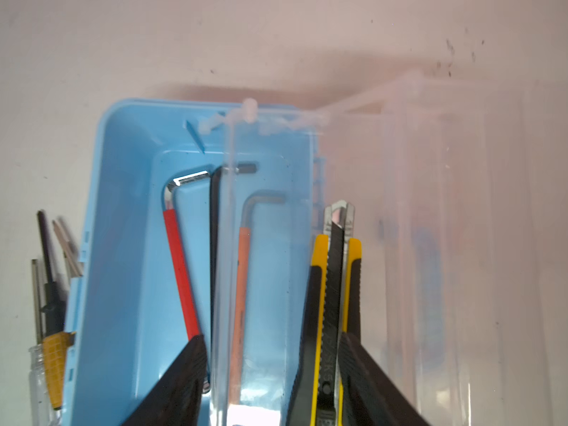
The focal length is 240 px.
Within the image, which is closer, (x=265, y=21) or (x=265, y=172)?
(x=265, y=172)

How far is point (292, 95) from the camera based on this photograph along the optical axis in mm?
252

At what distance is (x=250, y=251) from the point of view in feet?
0.743

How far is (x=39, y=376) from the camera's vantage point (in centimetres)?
20.1

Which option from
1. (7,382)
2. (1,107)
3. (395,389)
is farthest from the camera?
(1,107)

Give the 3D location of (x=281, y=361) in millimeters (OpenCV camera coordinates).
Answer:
(-3, 126, 217)

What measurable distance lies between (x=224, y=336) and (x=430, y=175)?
0.822 feet

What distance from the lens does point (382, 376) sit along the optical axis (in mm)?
71

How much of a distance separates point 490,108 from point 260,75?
248 millimetres

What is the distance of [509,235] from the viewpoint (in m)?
0.253

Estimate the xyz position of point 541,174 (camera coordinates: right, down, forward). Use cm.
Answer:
(26.5, -3.7, 26.4)

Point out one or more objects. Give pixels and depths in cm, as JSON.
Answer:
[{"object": "yellow knife", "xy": [332, 295], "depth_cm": 14.4}]

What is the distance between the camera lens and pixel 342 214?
152 millimetres

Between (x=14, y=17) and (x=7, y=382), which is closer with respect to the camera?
(x=7, y=382)

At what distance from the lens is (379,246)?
9.44 inches

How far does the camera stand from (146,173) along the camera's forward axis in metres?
0.217

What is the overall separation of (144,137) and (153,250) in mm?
97

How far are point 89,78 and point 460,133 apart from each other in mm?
394
